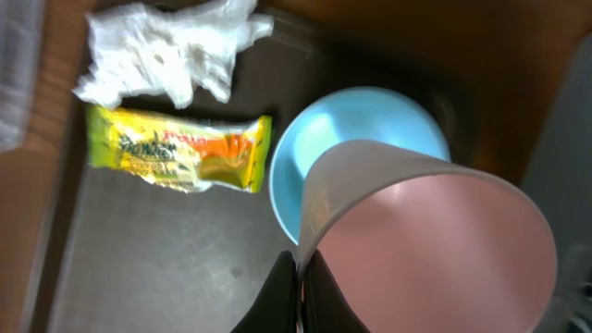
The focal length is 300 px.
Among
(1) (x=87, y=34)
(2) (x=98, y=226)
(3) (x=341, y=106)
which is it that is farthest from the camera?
(2) (x=98, y=226)

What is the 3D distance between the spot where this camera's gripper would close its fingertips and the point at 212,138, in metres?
0.154

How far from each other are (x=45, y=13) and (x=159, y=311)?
0.250 meters

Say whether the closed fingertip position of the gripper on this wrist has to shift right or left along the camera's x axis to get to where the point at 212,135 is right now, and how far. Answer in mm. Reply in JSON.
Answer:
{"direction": "left", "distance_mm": 60}

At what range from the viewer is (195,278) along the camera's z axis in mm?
255

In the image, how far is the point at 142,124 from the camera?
0.719 ft

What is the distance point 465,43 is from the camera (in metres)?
0.242

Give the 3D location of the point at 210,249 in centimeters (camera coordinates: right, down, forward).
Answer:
(-7.0, 7.1, 25.2)

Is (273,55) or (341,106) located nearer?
(341,106)

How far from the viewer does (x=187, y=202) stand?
246mm

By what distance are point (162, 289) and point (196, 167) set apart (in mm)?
114

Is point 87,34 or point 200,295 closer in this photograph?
point 87,34

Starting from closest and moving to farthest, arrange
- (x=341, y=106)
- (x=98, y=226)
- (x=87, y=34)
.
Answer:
(x=341, y=106), (x=87, y=34), (x=98, y=226)

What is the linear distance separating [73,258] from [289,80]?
23.1cm

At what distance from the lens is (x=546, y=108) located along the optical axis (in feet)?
0.834

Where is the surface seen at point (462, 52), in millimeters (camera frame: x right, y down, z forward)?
(138, -92, 243)

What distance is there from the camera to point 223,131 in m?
0.225

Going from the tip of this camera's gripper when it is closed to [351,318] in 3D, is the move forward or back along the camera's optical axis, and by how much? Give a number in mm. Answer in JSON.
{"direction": "back", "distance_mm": 38}

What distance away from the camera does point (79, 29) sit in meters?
0.222

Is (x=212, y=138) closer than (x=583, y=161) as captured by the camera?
Yes

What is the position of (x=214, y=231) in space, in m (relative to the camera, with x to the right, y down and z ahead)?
(-0.066, 0.056, 0.250)

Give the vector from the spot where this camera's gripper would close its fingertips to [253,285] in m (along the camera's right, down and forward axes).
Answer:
(-0.034, 0.069, 0.164)

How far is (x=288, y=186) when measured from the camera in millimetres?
210

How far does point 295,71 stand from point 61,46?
0.177m

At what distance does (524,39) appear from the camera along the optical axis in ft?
0.804

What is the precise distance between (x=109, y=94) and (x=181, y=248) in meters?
0.131
